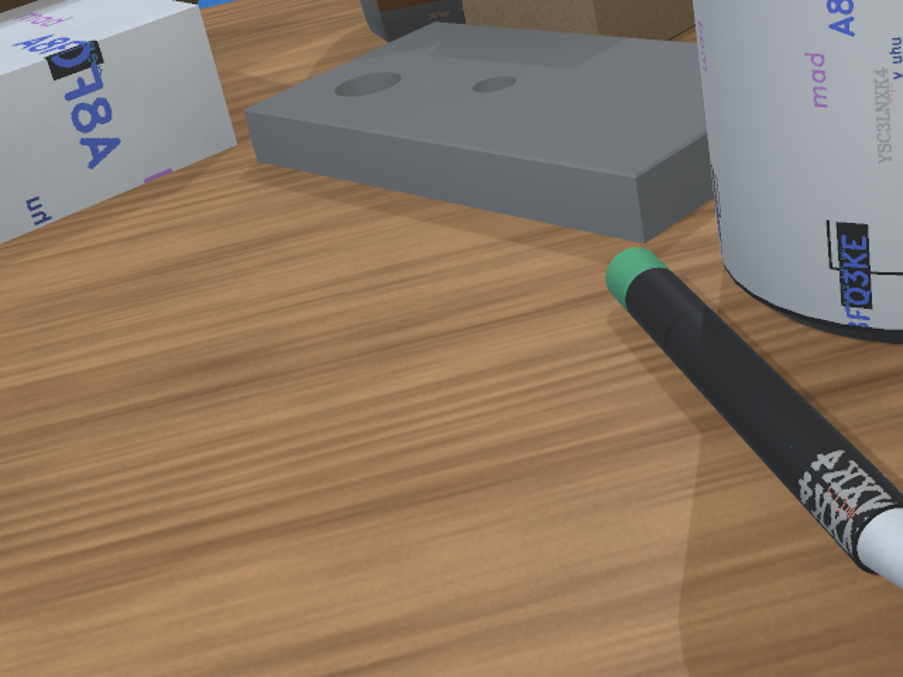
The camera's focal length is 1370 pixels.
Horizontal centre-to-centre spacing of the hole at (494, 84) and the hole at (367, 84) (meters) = 0.04 metres
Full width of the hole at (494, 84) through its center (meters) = 0.01 metres
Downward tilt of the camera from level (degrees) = 28 deg
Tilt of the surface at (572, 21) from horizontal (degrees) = 90 deg
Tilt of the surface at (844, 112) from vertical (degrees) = 0 deg
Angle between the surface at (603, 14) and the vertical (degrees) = 1 deg
